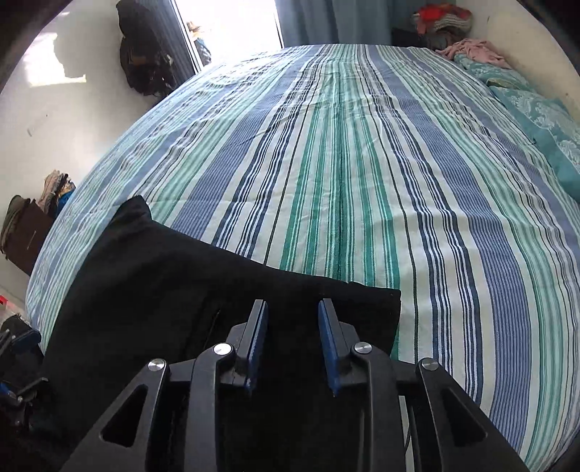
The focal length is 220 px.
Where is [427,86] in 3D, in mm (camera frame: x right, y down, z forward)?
(359, -432, 390)

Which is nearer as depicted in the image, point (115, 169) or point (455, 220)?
point (455, 220)

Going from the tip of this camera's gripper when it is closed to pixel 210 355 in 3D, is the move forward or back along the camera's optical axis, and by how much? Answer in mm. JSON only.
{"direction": "back", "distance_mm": 57}

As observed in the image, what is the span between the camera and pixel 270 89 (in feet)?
1.458

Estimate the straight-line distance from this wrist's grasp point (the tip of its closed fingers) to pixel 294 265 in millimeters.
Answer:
47

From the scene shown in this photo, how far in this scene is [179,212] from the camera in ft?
0.769

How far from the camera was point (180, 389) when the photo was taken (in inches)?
2.39

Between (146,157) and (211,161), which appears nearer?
(211,161)

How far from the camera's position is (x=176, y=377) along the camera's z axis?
0.062 m

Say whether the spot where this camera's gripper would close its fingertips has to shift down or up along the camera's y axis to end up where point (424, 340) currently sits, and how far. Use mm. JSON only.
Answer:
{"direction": "down", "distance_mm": 23}

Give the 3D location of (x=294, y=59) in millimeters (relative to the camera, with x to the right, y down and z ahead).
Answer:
(9, -794, 682)

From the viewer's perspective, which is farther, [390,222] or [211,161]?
[211,161]

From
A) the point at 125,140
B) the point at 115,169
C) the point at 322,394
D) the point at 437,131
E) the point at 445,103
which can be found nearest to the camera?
the point at 322,394

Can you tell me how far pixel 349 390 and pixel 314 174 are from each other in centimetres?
21.2

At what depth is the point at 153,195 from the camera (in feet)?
0.891

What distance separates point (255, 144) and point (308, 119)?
100 mm

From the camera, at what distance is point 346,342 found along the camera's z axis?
8.5 centimetres

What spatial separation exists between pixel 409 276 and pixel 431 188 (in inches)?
4.53

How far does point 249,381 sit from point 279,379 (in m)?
0.065

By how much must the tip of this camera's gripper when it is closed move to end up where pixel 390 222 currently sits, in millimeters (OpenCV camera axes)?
(85, -60, 51)

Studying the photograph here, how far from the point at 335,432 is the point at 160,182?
1.193 feet

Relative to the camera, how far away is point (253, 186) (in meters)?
0.236

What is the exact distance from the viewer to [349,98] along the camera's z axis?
0.357m

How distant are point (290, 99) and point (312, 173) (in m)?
0.267

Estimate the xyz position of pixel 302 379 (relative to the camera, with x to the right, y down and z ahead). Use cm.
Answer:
(0.6, 7.8, 11.9)

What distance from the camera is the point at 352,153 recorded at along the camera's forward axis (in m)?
0.248

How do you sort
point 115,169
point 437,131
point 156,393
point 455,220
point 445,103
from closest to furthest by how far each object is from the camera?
1. point 156,393
2. point 455,220
3. point 437,131
4. point 445,103
5. point 115,169
